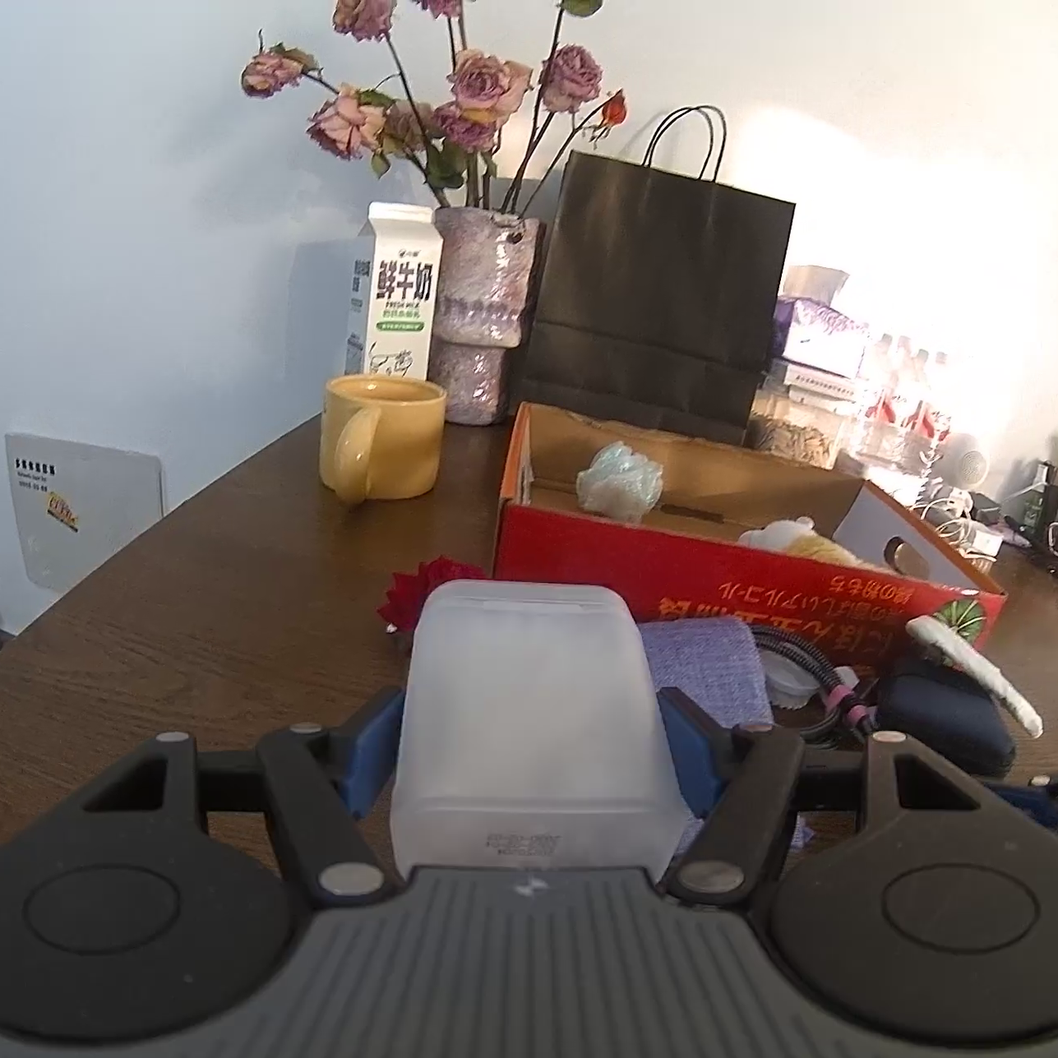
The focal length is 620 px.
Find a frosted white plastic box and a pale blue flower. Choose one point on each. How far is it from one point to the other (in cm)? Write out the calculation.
Frosted white plastic box: at (529, 723), depth ≈ 11.6 cm
Pale blue flower: at (619, 481), depth ≈ 46.0 cm
Difference across the image ≈ 10.8 cm
Depth difference = 46.0 − 11.6 = 34.4 cm
Straight-line distance = √(difference across the image² + depth difference²) = √(10.8² + 34.4²) = 36.1 cm
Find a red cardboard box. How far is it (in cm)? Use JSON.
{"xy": [701, 575], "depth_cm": 30.9}
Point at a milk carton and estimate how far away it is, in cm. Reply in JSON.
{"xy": [397, 296], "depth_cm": 57.2}
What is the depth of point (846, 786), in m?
0.087
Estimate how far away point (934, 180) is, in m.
0.591
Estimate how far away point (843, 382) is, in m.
0.584
